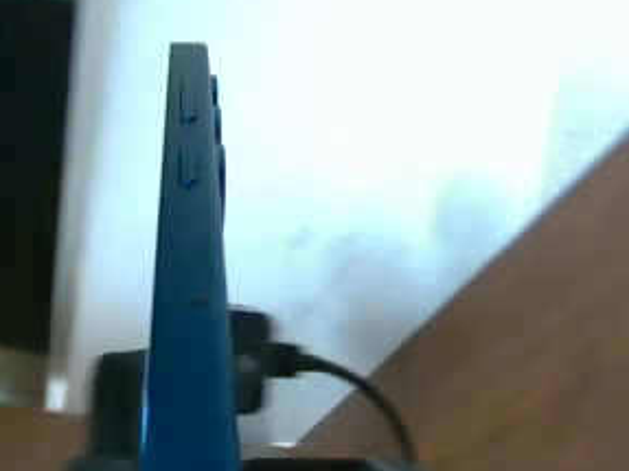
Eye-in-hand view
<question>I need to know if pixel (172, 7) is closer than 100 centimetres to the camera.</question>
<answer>Yes</answer>
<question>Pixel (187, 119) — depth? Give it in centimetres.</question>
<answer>13.5 centimetres</answer>
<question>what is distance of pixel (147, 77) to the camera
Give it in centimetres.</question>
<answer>49.7 centimetres</answer>
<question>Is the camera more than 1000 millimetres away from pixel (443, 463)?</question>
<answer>No</answer>
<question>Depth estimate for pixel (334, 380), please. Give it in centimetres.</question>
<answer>89.6 centimetres</answer>
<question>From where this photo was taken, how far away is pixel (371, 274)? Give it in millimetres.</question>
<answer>707 millimetres</answer>
